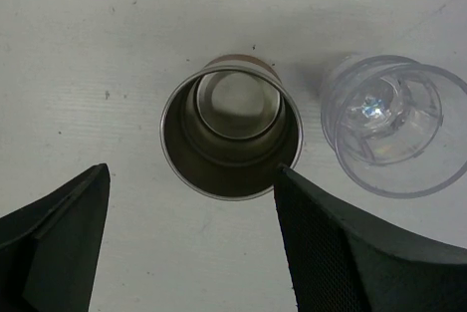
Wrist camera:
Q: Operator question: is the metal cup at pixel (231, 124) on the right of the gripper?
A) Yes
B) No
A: A) Yes
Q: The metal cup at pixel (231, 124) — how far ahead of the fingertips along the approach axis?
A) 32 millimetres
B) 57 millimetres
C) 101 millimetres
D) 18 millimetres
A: C) 101 millimetres
